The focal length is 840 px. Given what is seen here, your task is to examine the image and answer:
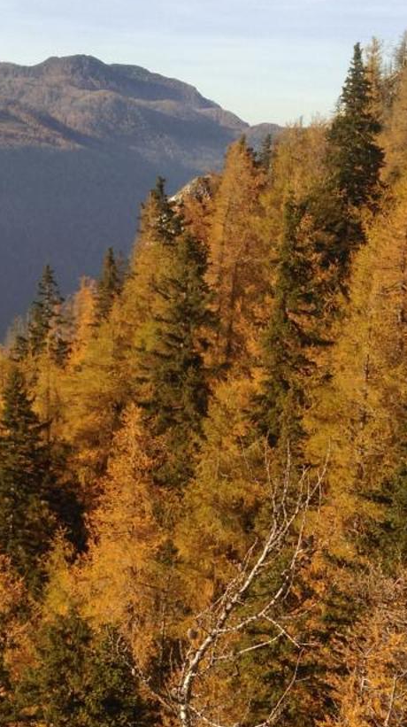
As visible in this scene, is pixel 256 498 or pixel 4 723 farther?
pixel 256 498

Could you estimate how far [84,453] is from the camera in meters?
44.7

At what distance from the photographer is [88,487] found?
4407 cm

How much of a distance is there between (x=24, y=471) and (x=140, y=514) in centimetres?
678

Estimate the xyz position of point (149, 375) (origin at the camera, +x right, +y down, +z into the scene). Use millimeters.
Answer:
(-2822, 743, 43009)

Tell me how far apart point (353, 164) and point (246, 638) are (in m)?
33.9

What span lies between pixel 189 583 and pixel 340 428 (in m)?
8.78

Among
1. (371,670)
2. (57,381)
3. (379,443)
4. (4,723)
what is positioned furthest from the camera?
(57,381)

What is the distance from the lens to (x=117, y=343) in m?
47.0

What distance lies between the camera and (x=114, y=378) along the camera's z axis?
45326 millimetres

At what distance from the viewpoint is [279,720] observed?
19417 mm

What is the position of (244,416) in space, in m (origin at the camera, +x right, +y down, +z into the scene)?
(1.73, 2.40, 35.88)

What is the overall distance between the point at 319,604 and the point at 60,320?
5304 cm

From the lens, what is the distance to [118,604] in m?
31.2

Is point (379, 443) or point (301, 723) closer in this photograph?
point (301, 723)

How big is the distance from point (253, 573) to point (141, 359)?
125ft

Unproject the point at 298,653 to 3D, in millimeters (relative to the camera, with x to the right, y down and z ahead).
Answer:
(2263, 6914, 19272)

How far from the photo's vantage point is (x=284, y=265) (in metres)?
36.5

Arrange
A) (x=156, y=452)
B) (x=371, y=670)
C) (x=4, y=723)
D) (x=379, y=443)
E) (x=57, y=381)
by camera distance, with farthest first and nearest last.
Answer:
(x=57, y=381) → (x=156, y=452) → (x=379, y=443) → (x=4, y=723) → (x=371, y=670)

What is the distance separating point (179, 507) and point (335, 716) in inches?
636

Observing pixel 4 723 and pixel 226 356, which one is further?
pixel 226 356

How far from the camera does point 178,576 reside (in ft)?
106

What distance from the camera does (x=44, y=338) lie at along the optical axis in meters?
68.2
